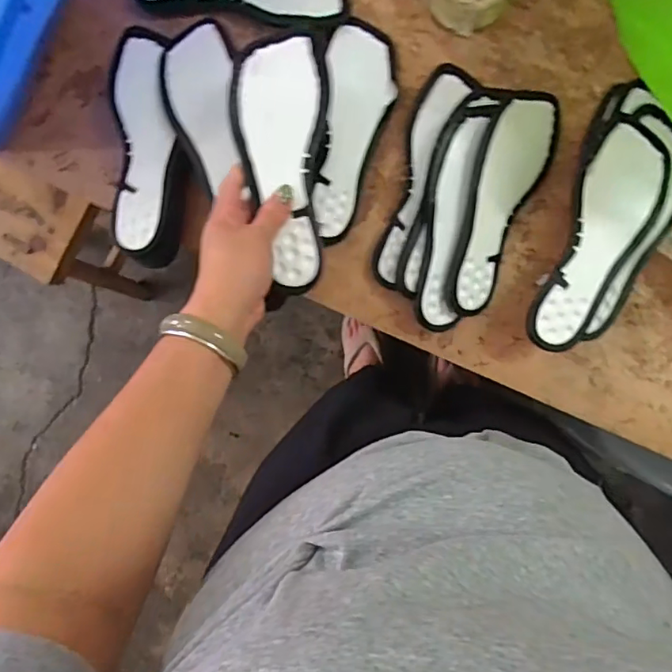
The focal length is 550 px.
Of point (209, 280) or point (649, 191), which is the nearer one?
point (209, 280)

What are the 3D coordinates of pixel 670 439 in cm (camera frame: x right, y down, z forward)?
(35.3, 11.0, 58.5)

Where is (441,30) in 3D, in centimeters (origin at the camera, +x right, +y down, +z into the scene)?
(10.9, -31.7, 57.7)

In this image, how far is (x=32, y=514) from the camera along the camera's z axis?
31.8 centimetres

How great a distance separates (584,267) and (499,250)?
0.084 metres

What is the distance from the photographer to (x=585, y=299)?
1.758 ft

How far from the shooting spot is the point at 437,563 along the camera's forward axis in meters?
0.216

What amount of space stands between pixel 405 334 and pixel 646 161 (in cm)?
28.7

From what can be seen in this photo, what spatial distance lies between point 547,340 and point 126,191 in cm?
45.4

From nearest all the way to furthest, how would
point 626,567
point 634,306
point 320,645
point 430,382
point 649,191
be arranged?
point 320,645 → point 626,567 → point 649,191 → point 634,306 → point 430,382

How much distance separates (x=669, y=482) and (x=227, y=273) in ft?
3.266

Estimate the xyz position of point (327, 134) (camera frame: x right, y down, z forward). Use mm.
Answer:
(-9, -212, 584)

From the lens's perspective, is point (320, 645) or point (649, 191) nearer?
point (320, 645)

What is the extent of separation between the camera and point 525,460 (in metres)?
0.337

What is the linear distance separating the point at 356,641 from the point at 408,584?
0.041 metres

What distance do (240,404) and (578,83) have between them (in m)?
1.046

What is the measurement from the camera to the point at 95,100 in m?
0.616

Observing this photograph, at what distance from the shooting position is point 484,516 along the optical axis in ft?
0.950

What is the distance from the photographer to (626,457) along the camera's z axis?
1.094 meters

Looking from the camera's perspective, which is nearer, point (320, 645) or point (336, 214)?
point (320, 645)

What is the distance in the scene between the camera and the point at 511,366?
601mm

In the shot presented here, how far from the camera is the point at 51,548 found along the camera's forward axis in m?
0.307

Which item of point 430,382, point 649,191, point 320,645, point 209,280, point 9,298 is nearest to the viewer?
point 320,645
